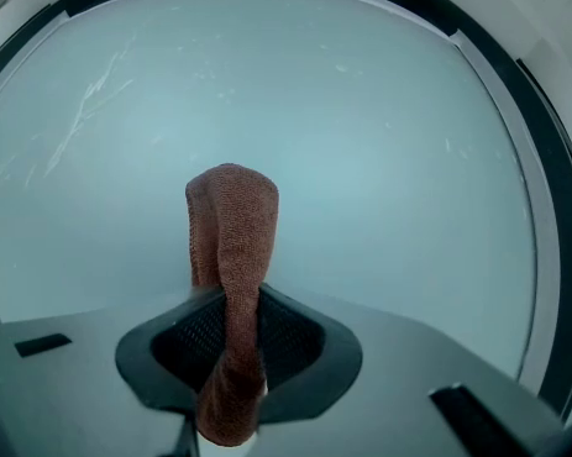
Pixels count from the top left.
Q: Which object has the greater depth, the point at (379,220) or the point at (234,284)?
A: the point at (379,220)
Q: How much distance separates the camera from the point at (78,162), in centimetres?
A: 11.8 cm
Q: What's the camera's distance to the point at (82,108), in centimetres?
A: 12.3 cm
Q: I want the one farther from the camera, the point at (178,35) or the point at (113,255).
A: the point at (178,35)
Q: depth of the point at (277,84)
[centimetres]
A: 17.1 cm
Q: how far between the point at (82,108) and the point at (113,255)
[centimetres]
A: 22.4 cm
